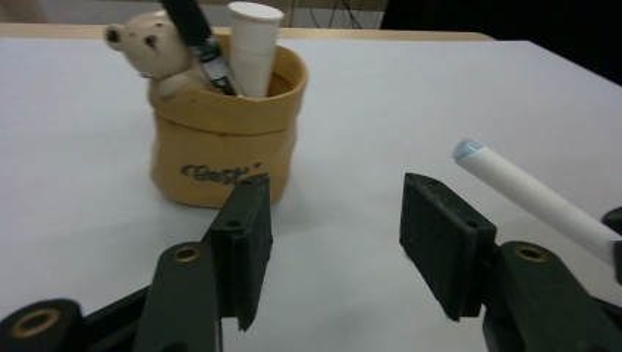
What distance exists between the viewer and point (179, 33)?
11.7cm

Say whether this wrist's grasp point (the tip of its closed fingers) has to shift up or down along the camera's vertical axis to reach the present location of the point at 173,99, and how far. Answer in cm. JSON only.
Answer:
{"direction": "up", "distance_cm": 4.0}

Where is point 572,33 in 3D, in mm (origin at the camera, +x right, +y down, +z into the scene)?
(842, -455, 1006)

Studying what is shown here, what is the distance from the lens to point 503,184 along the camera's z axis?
0.436ft

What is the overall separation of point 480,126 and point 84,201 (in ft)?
1.12

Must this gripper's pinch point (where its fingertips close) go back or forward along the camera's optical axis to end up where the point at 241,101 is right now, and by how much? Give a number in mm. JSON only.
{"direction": "forward", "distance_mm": 25}

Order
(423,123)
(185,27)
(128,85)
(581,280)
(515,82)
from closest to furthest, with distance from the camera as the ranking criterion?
(185,27)
(581,280)
(128,85)
(423,123)
(515,82)

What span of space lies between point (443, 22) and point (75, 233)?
1.61 meters

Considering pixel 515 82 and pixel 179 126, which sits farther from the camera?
pixel 515 82

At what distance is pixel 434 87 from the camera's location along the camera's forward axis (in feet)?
1.23

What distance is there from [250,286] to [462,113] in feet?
1.09

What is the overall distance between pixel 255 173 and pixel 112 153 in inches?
4.42

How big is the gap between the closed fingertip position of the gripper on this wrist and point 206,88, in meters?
0.07

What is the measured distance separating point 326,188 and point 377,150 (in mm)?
69

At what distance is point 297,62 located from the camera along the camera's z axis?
17.1 centimetres

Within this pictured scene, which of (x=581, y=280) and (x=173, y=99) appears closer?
(x=173, y=99)

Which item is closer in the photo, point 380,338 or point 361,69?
point 380,338

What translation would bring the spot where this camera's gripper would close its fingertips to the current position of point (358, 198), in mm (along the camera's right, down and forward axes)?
(23, 9, 105)

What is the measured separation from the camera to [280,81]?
186 mm

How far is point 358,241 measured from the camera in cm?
19.1

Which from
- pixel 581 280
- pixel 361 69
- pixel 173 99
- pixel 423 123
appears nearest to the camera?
pixel 173 99

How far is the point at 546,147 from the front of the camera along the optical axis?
31.5 centimetres

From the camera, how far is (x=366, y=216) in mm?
207

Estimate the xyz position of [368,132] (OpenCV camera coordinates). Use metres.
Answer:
(0.053, -0.038, 0.280)

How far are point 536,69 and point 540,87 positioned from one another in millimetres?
72

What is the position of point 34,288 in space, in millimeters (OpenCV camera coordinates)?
(-123, 51, 141)

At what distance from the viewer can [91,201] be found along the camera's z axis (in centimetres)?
17.9
